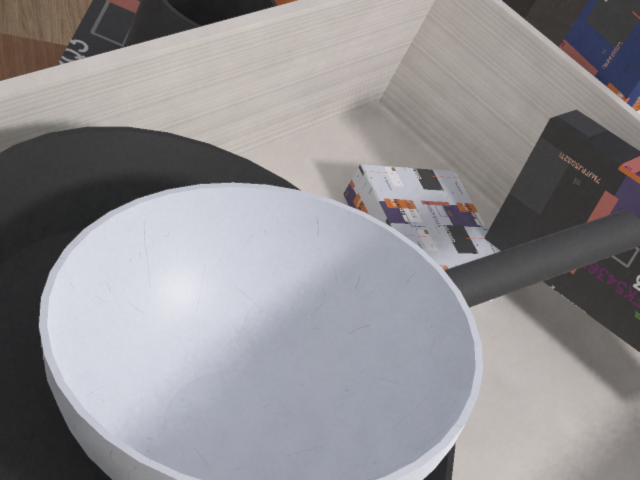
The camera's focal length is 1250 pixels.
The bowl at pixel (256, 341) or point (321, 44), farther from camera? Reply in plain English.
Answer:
Out of the bowl at pixel (256, 341) and point (321, 44), the one further from the camera is point (321, 44).
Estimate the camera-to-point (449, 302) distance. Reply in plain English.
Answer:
Looking through the camera, point (449, 302) is about 52 centimetres away.
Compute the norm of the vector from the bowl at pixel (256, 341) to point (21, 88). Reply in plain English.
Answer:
The actual distance between the bowl at pixel (256, 341) and point (21, 88) is close to 15 centimetres.
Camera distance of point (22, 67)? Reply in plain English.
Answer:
The camera is separated from point (22, 67) by 77 centimetres.
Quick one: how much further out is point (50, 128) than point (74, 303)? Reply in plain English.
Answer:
Subtracting the depth of point (74, 303) from that of point (50, 128) gives 9 centimetres.
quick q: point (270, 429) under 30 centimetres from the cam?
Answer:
no
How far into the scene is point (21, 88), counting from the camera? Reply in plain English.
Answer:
From the lens, point (21, 88) is about 56 centimetres away.
